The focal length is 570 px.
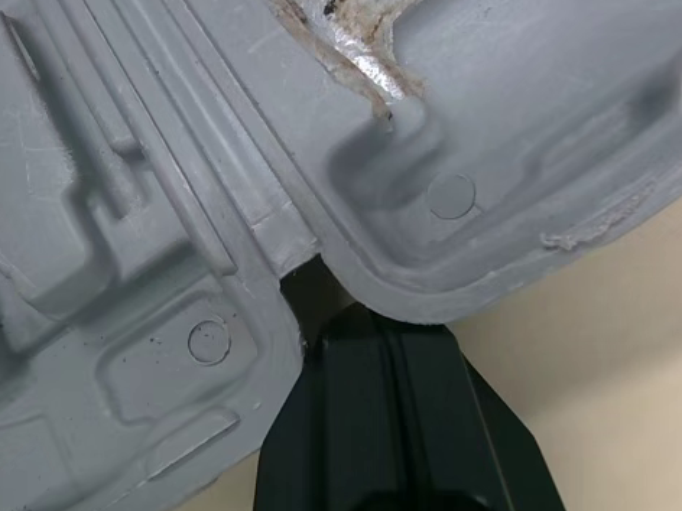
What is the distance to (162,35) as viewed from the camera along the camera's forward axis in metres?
0.098

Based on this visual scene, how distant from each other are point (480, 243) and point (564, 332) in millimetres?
34

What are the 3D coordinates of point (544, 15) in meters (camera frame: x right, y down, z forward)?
(0.035, -0.042, 0.099)

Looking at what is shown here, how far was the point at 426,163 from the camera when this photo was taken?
9.6cm

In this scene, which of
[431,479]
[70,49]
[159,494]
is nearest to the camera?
[431,479]

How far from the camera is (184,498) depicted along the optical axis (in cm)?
8.0

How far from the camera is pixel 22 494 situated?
98 mm

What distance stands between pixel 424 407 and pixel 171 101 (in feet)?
0.212

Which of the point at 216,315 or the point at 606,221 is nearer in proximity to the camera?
the point at 606,221

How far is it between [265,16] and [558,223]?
0.193 feet

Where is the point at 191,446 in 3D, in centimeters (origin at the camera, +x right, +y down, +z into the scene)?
(-2.2, 2.8, 8.1)

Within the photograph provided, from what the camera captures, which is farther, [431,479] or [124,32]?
[124,32]

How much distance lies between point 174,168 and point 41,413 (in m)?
0.052

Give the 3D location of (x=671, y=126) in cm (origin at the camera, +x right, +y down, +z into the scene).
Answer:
(4.3, -1.7, 7.5)

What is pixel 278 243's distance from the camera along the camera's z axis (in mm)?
84

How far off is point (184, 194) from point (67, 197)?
23mm

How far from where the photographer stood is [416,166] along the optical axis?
9.6 cm

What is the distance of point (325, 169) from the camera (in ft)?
0.288

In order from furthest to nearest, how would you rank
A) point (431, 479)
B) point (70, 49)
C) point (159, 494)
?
point (70, 49)
point (159, 494)
point (431, 479)

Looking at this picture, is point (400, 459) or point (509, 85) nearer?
point (400, 459)

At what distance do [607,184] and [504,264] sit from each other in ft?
0.057

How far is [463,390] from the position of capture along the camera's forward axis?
6.8 centimetres

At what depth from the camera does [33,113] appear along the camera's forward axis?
0.101 m
